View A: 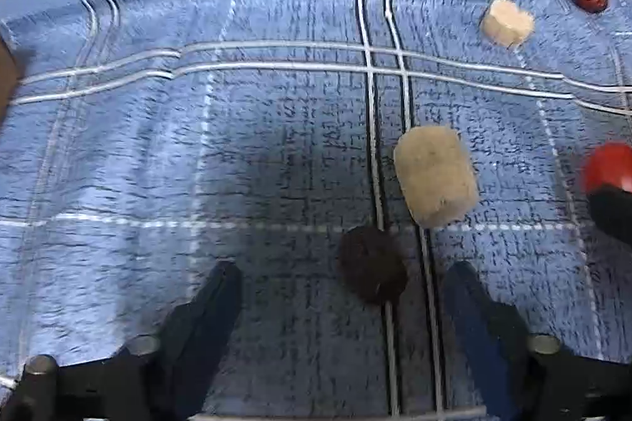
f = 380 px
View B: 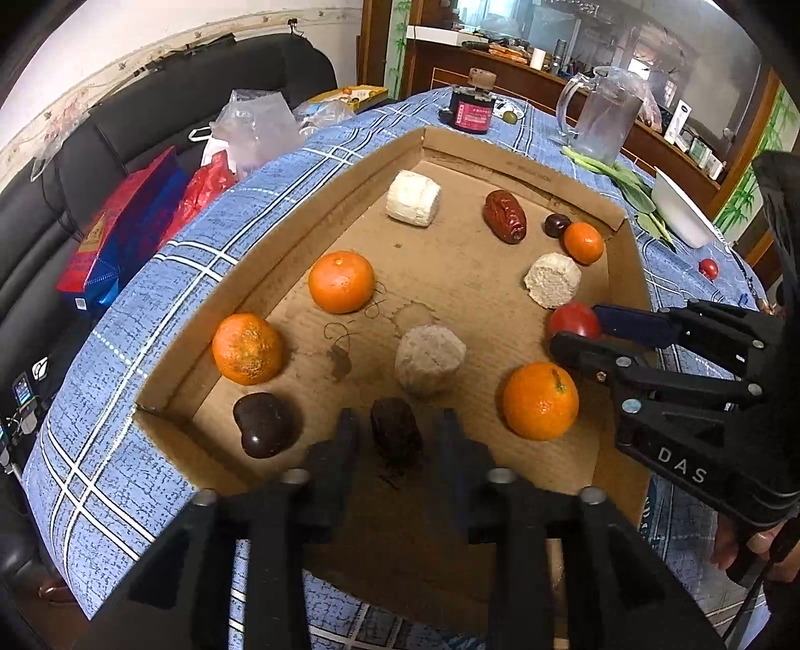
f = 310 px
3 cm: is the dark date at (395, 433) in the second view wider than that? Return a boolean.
False
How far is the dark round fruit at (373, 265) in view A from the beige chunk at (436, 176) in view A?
3.6 cm
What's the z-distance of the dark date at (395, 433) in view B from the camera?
10.8 cm
